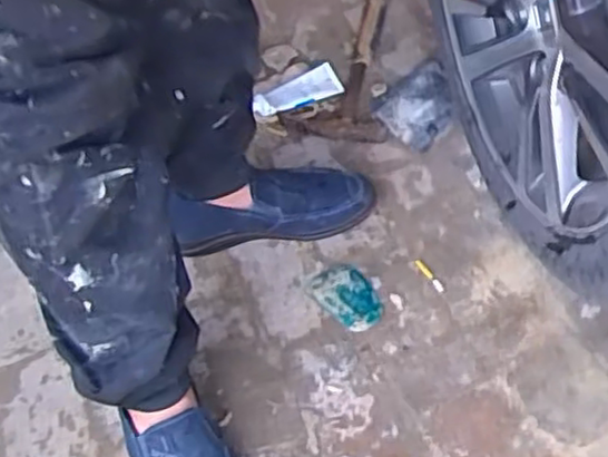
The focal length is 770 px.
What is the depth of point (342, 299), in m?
0.990
